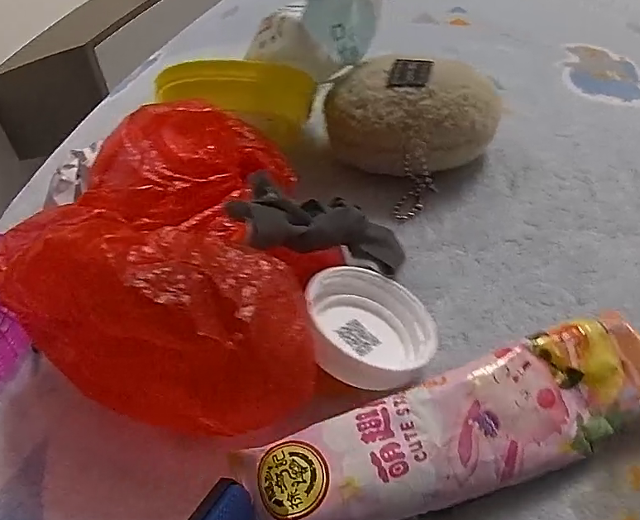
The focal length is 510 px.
Input: Check if the spot at <318, 493> is closer to camera than the spot at <171, 126>.
Output: Yes.
Input: Checking: how far is the spot at <445, 268> from my camera right now? [centimeters]
Output: 17.8
Input: If I'm looking through this camera, how far away is the spot at <451, 274>? [centimeters]
Output: 17.6
Input: The spot at <245, 28> is how far from the camera? [centimeters]
Output: 39.1
Input: How far does the spot at <532, 426> lie from the point of view of this shot? [centimeters]
Output: 11.4
Input: how far away is the spot at <379, 197> from the camera in this shot
[centimeters]
Output: 21.0
